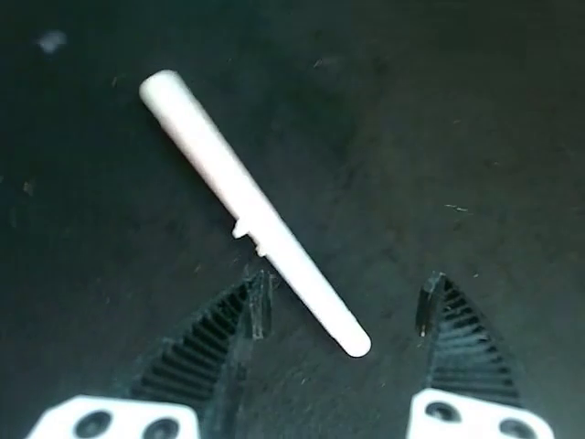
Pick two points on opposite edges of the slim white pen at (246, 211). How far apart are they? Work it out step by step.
True span ≈ 15.3 cm
Edges: (149, 77), (351, 355)
Span in the image = √((351 - 149)² + (355 - 77)²) = 344 px
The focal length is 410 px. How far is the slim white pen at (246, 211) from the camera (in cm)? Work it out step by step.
Distance from the camera = focal length × true span / span in the image = 410 × 15.3 / 344 = 18.2 cm
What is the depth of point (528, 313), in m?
0.235
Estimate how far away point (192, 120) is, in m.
0.171
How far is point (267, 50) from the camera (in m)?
0.187
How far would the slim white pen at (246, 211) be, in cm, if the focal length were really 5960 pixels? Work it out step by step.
Distance from the camera = focal length × true span / span in the image = 5960 × 15.3 / 344 = 265.1 cm
